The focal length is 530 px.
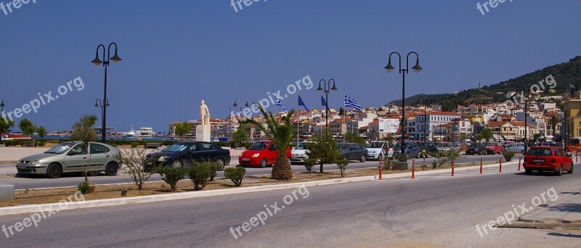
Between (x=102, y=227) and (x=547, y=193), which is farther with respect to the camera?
(x=547, y=193)

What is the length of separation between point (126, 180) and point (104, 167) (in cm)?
272

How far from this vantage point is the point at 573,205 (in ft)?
45.2

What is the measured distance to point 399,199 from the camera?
15.1m

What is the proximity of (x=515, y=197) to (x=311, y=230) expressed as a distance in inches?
346

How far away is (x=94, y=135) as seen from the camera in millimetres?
52594

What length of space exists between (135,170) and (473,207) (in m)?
9.33

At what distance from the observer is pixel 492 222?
11.1 m

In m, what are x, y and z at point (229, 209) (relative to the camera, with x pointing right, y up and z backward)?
(-1.43, -2.01, -12.55)

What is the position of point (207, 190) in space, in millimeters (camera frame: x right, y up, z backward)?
(-2431, -1942, -15609)

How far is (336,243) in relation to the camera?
8.81 m

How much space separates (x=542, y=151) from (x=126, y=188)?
1981 centimetres

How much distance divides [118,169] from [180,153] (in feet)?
8.76

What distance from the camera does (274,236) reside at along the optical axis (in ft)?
30.7

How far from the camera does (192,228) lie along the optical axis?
9859 millimetres

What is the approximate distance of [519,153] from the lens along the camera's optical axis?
5906 cm

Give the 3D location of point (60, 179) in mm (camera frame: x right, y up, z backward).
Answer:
(-8380, -2026, -19469)

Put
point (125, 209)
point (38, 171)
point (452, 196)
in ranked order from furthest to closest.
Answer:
point (38, 171) > point (452, 196) > point (125, 209)

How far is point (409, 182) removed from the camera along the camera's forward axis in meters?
21.0

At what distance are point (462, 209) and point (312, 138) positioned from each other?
34.6 ft

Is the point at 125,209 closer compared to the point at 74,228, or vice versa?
the point at 74,228

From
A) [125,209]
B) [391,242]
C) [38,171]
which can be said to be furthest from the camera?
[38,171]

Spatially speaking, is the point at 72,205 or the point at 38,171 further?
the point at 38,171
